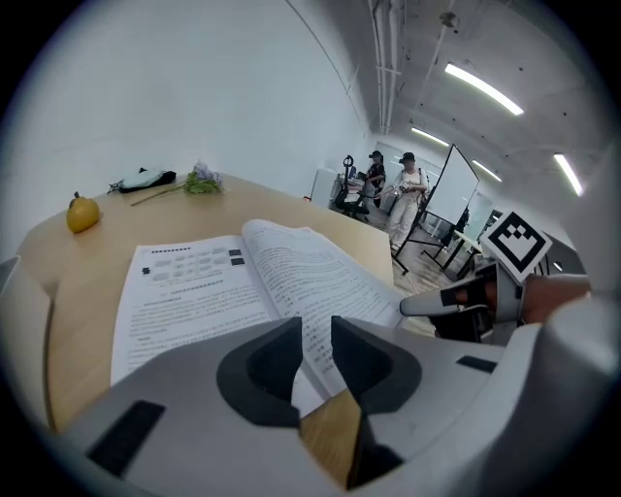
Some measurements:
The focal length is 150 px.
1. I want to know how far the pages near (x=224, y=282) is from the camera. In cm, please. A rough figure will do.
16 centimetres.
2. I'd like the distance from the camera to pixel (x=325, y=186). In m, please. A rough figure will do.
2.17 metres.
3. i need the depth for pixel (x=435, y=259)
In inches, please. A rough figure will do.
91 inches.
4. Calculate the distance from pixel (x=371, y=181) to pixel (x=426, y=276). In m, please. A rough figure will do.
2.05 metres.
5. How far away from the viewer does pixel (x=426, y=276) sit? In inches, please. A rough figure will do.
74 inches.
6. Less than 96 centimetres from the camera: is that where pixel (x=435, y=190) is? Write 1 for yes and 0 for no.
0
